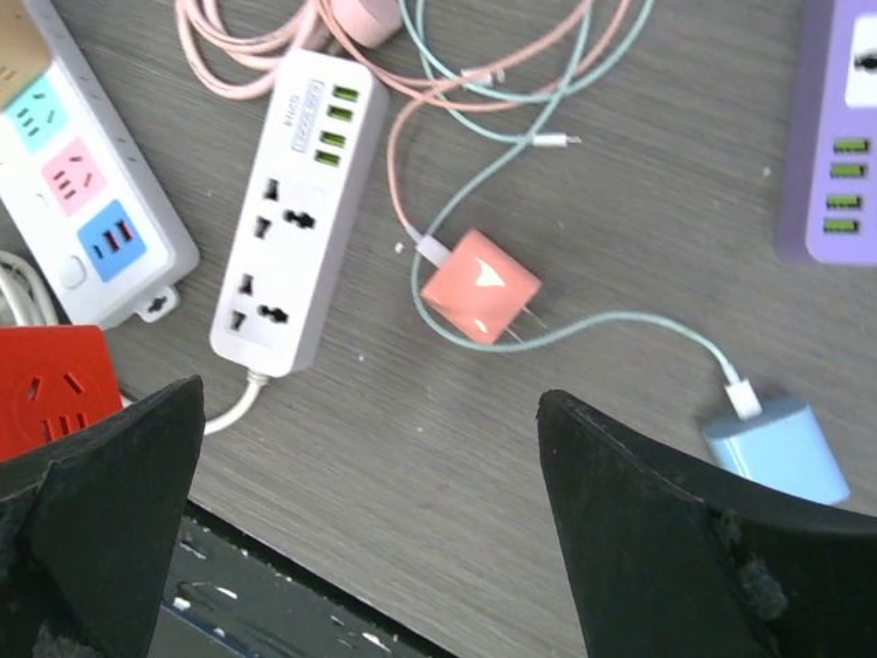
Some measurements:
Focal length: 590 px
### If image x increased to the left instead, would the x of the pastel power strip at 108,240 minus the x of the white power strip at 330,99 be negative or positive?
Positive

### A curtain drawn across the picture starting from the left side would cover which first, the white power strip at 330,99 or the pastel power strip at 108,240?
The pastel power strip

